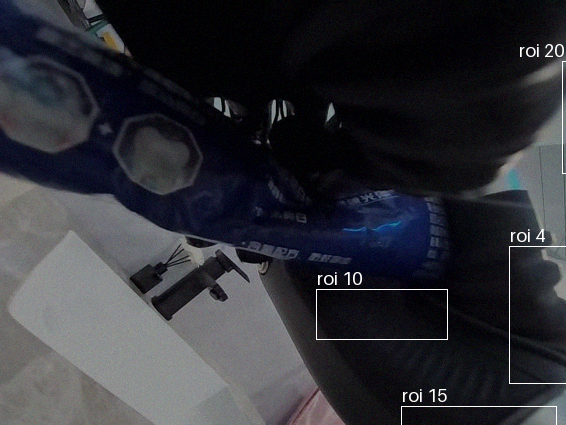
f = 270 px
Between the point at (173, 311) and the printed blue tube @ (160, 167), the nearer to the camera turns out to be the printed blue tube @ (160, 167).
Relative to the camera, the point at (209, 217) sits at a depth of 6.4 centimetres.
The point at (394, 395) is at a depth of 6.1 centimetres.
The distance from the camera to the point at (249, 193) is 6.6 centimetres.
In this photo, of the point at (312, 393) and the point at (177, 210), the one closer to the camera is the point at (177, 210).
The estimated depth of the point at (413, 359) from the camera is 6.5 centimetres.
